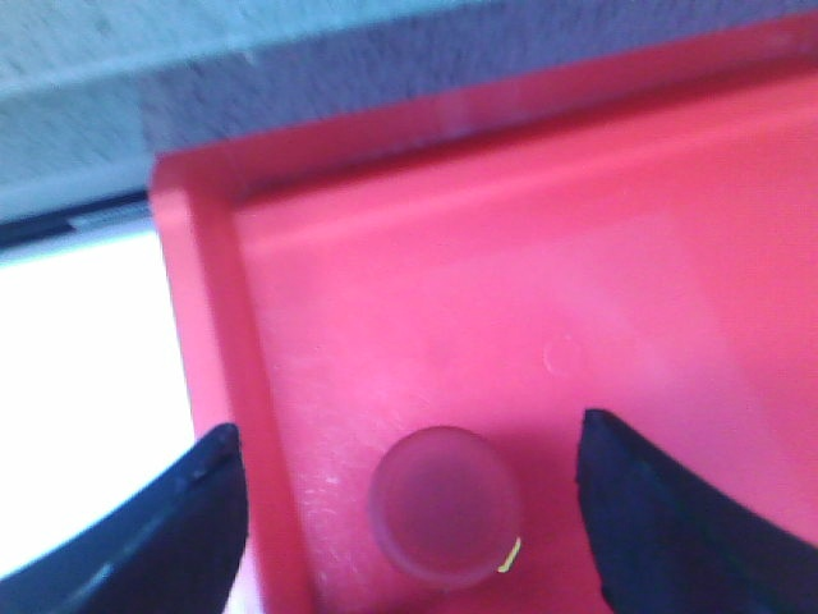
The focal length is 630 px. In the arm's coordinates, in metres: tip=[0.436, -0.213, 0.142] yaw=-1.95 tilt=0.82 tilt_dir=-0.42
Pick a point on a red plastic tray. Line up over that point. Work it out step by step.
Red plastic tray: pixel (615, 256)
Where the gripper would land: (413, 499)
Offset right in the picture ≈ 0.088 m
Offset up in the picture ≈ 0.107 m
Picture right, in the arm's axes = (cos(yaw), sin(yaw)) = (cos(-1.95), sin(-1.95)) = (-0.370, -0.929)
Picture up, in the arm's axes = (-sin(yaw), cos(yaw)) = (0.929, -0.370)
Move = offset right * picture right + offset up * picture up = 0.088 * (-0.370, -0.929) + 0.107 * (0.929, -0.370) = (0.067, -0.121) m
New position = tip + move = (0.436, -0.213) + (0.067, -0.121) = (0.503, -0.334) m
Distance to move = sqrt(0.067^2 + (-0.121)^2) = 0.138 m
Lined up to begin with (within 0.02 m)? 0.138 >= 0.02, so no
